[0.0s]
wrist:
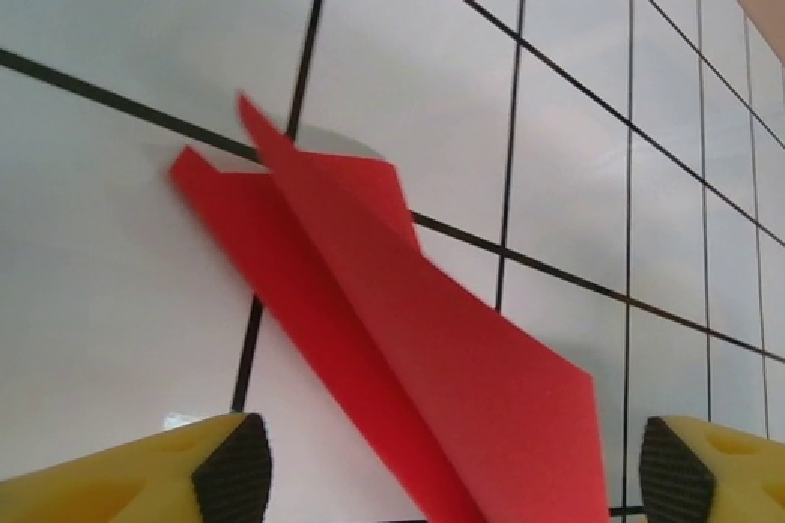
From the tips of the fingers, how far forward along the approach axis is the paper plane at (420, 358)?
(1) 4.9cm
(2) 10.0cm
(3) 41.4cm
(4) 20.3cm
(1)
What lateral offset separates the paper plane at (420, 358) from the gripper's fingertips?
left: 0.8cm
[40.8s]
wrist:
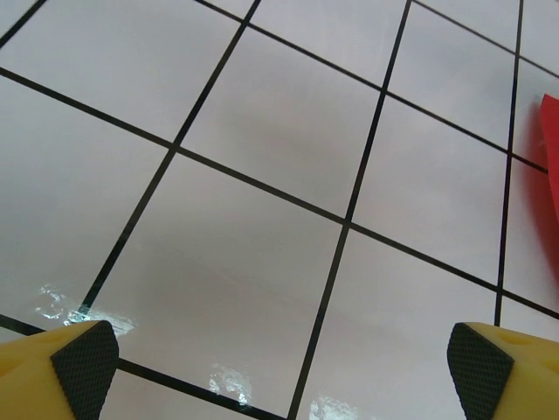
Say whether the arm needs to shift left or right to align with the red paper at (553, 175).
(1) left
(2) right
(2)
